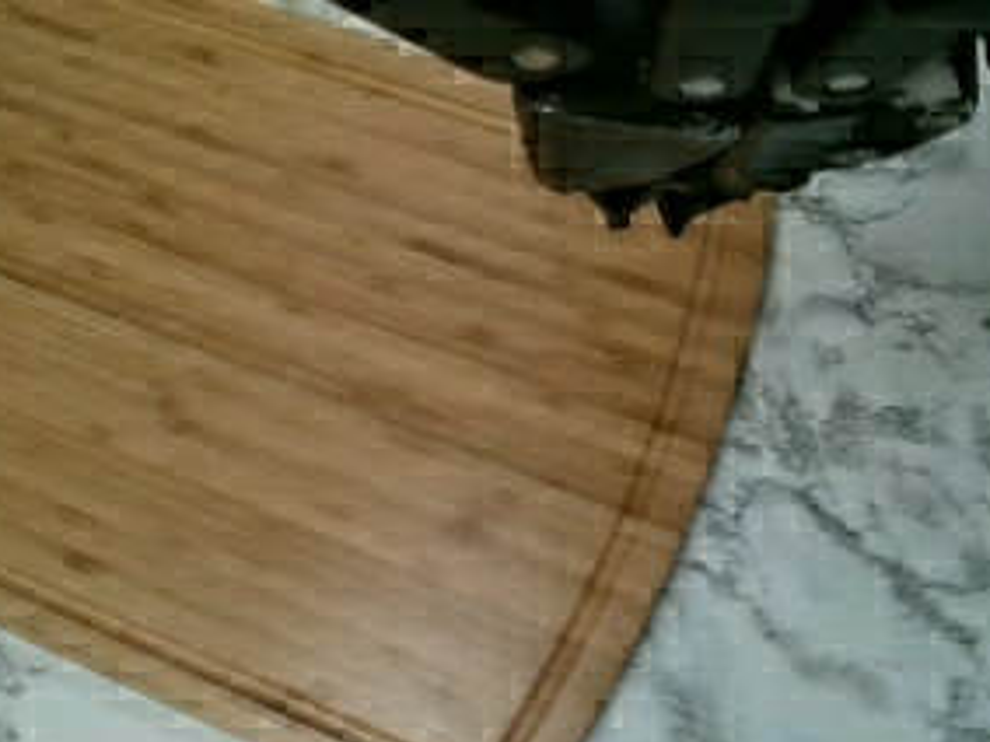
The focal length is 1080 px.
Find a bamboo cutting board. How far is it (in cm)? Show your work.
Pixel: (225, 383)
Opposite edges: (110, 673), (394, 53)
Size in pixels = sqrt((394 - 110)^2 + (673 - 53)^2) = 682 px
Actual size ≈ 29.1 cm
Distance = focal length * actual size / size in pixels = 1080 * 29.1 / 682 = 46.1 cm
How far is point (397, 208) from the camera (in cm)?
46.5
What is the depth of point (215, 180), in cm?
47.9
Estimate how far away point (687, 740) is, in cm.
41.6
